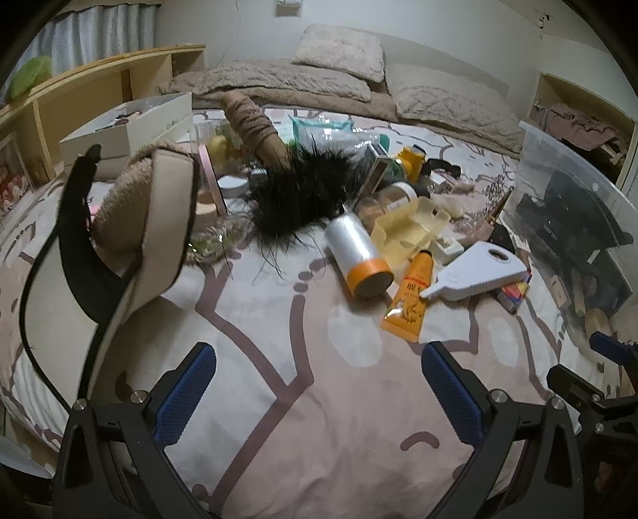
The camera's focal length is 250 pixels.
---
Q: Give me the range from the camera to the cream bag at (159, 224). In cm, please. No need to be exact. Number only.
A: 13
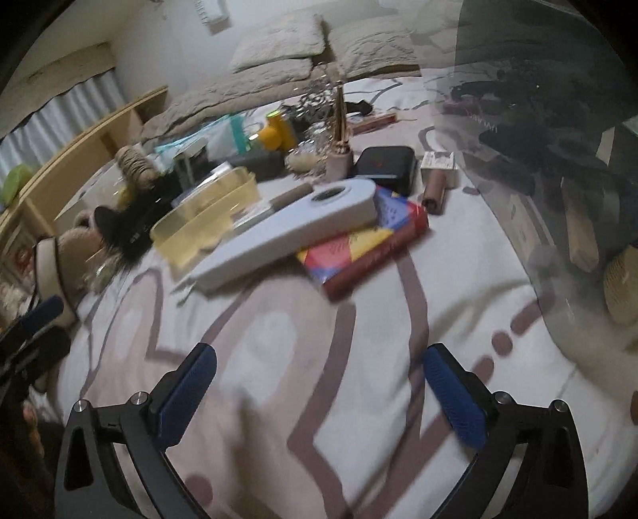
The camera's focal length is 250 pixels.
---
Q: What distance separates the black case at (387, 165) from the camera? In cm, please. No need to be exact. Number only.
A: 20
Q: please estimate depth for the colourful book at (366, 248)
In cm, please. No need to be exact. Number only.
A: 15
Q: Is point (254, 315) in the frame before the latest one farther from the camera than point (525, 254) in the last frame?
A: yes
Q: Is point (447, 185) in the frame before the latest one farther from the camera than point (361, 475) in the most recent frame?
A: yes
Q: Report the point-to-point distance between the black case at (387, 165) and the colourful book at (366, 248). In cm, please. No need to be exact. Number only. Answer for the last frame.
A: 11
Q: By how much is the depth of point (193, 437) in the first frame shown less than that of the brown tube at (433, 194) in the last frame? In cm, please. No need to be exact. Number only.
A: 4
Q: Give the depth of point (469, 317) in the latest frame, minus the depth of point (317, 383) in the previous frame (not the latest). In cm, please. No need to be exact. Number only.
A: -5
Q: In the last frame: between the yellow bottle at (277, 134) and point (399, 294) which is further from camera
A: yellow bottle at (277, 134)
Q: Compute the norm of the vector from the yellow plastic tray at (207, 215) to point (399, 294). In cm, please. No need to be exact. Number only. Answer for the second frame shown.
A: 18
